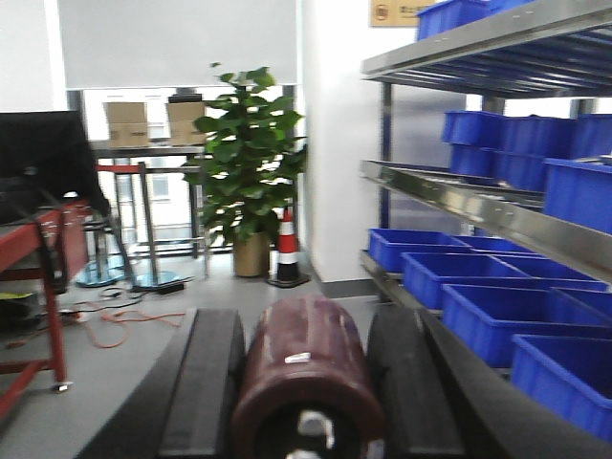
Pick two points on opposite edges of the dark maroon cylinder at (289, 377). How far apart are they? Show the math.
True size ≈ 2.4 cm
Endpoints: (244, 377), (369, 377)
Size in pixels = 369 − 244 = 125 px
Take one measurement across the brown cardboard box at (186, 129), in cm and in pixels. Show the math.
True size ≈ 28.1 cm
Endpoints: (185, 102), (188, 144)
Size in pixels = √((188 − 185)² + (144 − 102)²) = 42 px
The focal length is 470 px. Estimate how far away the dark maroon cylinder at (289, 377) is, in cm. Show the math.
Distance from the camera = focal length × true size / size in pixels = 470 × 2.4 / 125 = 9.0 cm
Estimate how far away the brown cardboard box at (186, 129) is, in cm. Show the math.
Distance from the camera = focal length × true size / size in pixels = 470 × 28.1 / 42 = 314.5 cm
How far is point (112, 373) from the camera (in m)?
2.018
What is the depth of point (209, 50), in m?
3.337
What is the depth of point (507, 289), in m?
1.867
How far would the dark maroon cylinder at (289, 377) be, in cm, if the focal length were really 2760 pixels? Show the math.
Distance from the camera = focal length × true size / size in pixels = 2760 × 2.4 / 125 = 53.0 cm
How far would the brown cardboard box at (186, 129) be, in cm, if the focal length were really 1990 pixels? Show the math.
Distance from the camera = focal length × true size / size in pixels = 1990 × 28.1 / 42 = 1331.4 cm
